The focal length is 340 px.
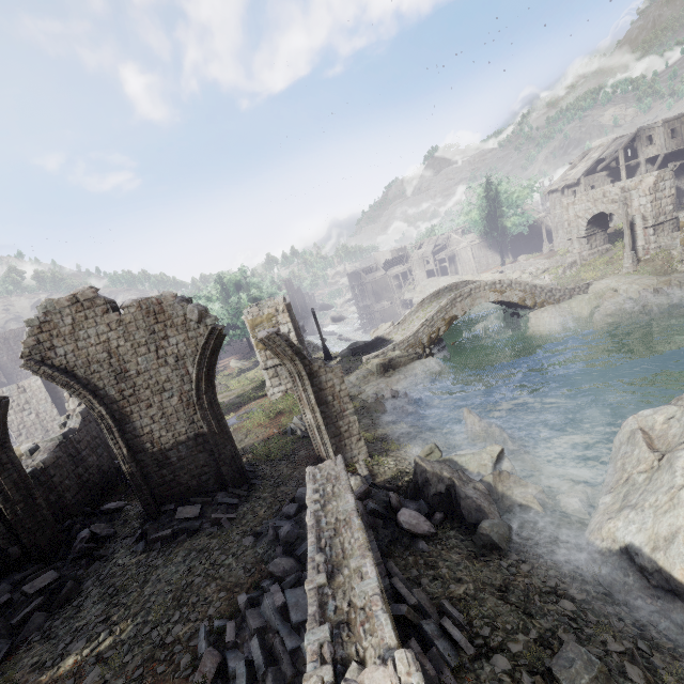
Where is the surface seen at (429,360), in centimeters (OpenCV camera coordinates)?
(599, 129, 2352)

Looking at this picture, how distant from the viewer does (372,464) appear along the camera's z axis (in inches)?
490

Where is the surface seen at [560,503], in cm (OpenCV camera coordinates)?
(624, 462, 976)

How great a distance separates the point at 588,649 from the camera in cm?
543

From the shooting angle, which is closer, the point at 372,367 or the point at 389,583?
the point at 389,583

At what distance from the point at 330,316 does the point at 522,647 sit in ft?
204

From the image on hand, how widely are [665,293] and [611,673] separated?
83.3 feet

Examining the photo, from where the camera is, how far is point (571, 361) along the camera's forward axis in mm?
20188

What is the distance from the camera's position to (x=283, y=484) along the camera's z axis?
1173 cm

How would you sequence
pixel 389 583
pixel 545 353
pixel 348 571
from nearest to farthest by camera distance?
pixel 348 571, pixel 389 583, pixel 545 353

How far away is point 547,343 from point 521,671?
22.2 metres

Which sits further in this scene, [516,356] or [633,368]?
[516,356]

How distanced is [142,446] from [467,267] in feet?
191

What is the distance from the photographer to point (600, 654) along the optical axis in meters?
5.36

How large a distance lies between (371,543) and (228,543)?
14.5 ft

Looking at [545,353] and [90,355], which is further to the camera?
[545,353]

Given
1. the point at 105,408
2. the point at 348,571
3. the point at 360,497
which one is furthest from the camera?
the point at 105,408

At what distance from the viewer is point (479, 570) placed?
729 centimetres

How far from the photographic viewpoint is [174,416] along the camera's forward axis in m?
10.9

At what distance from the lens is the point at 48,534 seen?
10.6 m

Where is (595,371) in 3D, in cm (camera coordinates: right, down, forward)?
(1353, 157, 1823)

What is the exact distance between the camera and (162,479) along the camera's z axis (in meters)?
11.1

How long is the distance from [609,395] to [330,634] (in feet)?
57.4
